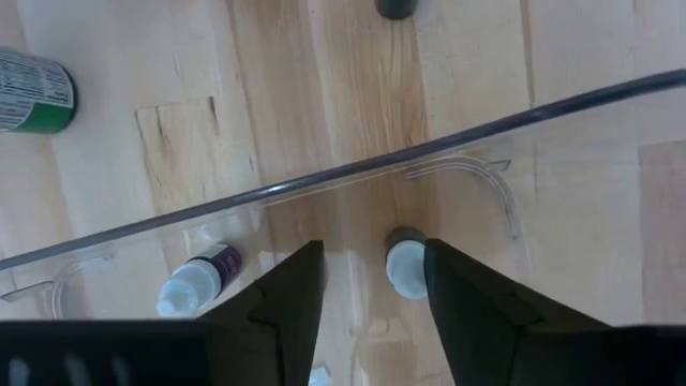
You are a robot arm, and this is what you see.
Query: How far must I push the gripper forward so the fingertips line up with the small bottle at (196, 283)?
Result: 1.1 centimetres
